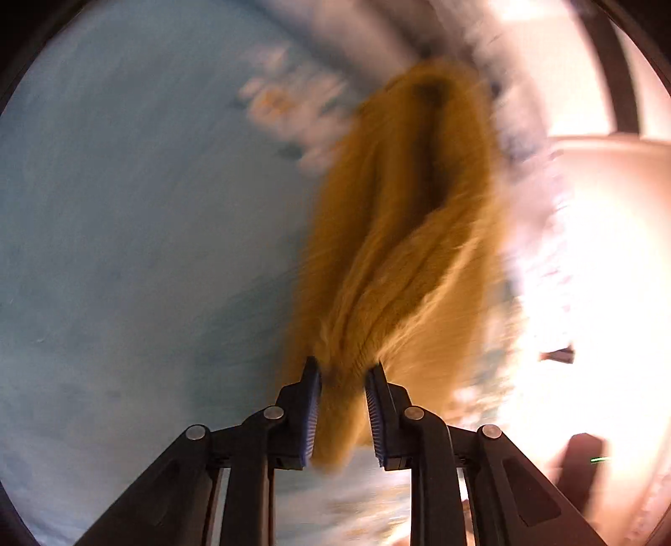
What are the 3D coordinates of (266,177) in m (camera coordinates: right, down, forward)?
(-0.043, -0.068, 0.145)

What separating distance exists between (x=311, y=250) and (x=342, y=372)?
0.257 feet

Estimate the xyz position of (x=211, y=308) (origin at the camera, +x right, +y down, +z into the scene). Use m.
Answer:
(-0.072, 0.012, 0.138)

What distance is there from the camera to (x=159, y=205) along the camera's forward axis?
0.112 meters

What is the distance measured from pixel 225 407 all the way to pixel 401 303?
13.0 centimetres

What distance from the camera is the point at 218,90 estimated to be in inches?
4.48

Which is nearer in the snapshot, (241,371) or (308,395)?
(308,395)

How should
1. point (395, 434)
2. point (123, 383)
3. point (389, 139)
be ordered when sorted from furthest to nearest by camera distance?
point (389, 139) > point (123, 383) > point (395, 434)

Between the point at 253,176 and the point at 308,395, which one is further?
the point at 253,176

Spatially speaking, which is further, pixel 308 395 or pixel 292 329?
pixel 292 329

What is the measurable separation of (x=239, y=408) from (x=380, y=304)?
116 mm

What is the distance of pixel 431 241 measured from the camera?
0.128 m

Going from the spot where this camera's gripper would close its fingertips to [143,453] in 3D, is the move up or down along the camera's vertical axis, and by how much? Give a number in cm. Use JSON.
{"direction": "down", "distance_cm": 8.0}

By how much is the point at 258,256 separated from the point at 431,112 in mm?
161

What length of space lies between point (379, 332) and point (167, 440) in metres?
0.157

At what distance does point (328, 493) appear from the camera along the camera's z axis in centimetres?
19.0

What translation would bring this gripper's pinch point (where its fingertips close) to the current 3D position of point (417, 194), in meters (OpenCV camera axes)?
(0.052, -0.094, 0.020)

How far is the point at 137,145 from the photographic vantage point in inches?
3.72

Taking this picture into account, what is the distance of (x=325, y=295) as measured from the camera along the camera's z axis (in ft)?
0.514

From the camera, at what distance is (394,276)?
125 mm

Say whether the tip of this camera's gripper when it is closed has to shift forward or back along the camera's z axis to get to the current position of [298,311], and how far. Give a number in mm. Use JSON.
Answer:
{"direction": "forward", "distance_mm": 32}

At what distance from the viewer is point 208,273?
5.30 inches

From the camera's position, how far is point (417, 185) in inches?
5.95

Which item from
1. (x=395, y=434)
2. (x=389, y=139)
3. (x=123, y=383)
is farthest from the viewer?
(x=389, y=139)

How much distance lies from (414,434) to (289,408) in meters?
0.044

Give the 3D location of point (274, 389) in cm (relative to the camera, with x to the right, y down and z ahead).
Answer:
(-4.1, 7.0, 16.4)

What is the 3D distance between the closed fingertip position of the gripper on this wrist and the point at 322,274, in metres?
0.052
